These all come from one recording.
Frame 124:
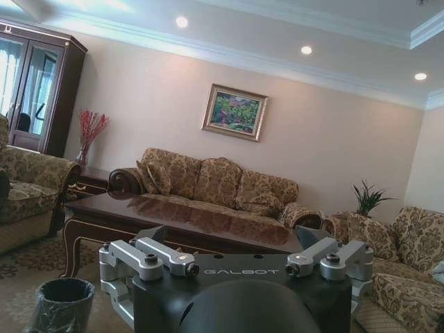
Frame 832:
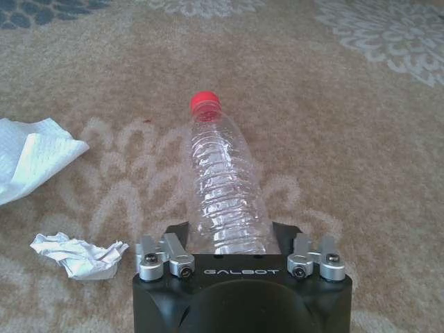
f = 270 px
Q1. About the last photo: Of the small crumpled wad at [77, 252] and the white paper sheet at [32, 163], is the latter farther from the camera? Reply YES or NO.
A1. YES

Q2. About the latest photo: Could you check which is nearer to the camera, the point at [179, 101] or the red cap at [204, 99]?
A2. the red cap at [204, 99]

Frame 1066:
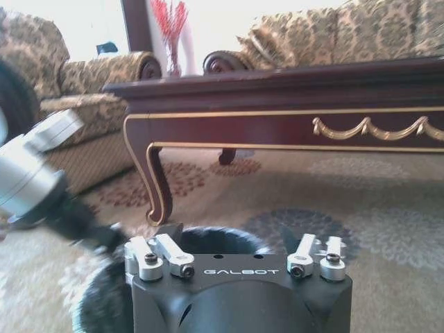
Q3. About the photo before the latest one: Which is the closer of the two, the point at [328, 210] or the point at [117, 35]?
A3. the point at [328, 210]

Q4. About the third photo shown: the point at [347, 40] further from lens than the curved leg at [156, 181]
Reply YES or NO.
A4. YES

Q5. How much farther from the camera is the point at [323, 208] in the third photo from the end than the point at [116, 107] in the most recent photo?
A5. 2.39 m

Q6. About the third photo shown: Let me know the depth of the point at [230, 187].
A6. 1.28 m

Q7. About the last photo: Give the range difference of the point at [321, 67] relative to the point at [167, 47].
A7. -2.15 m

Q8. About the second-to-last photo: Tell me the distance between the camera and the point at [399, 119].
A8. 0.38 m

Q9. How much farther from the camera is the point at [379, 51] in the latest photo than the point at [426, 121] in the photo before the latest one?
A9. 1.60 m

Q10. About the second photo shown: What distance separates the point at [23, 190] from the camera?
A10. 0.22 m

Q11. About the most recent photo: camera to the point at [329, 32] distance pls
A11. 2.09 m

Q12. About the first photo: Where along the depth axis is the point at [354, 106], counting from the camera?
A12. 3.74 m

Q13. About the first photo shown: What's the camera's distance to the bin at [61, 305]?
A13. 1.07 m

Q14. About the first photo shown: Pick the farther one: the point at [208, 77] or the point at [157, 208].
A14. the point at [208, 77]

